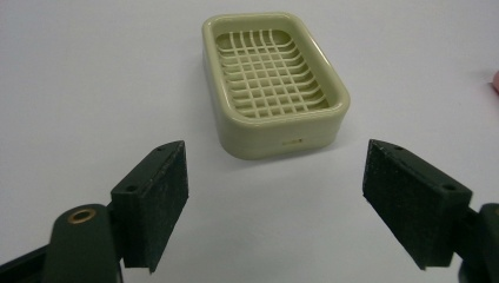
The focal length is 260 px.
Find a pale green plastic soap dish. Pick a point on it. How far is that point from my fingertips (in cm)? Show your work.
Where the fingertips would meet: pixel (271, 158), depth ≈ 11.4 cm
Pale green plastic soap dish: pixel (281, 98), depth ≈ 18.2 cm
Forward = object depth − fingertip depth = 18.2 − 11.4 = 6.8 cm
Right of the fingertips ≈ 1.3 cm
Down from the fingertips ≈ -3.8 cm
Distance = √(forward² + right² + down²) = √(6.8² + 1.3² + (-3.8)²) = 7.9 cm
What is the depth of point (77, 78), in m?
0.202
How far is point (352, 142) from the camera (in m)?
0.184
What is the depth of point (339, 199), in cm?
15.7
